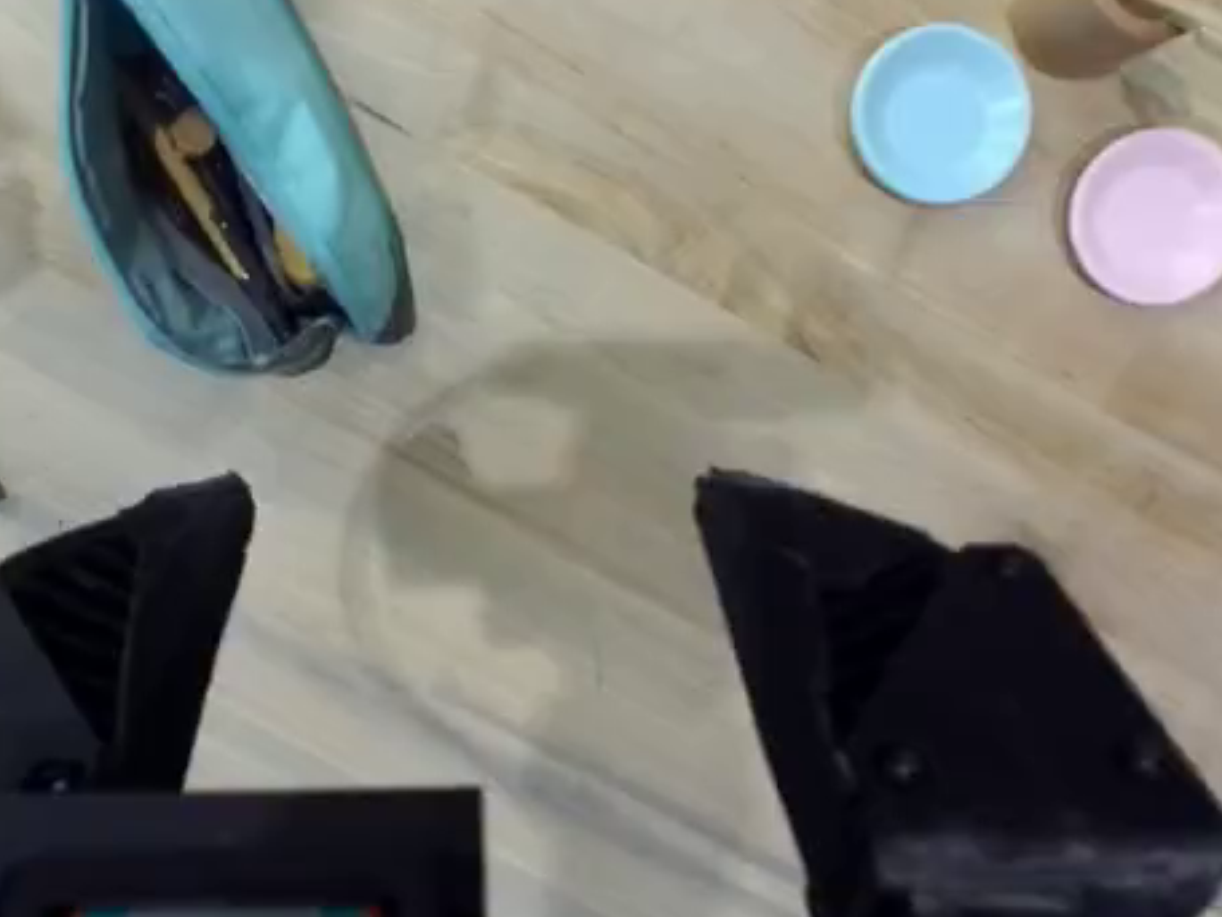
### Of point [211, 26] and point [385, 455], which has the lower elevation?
Point [385, 455].

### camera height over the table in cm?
About 46.1cm.

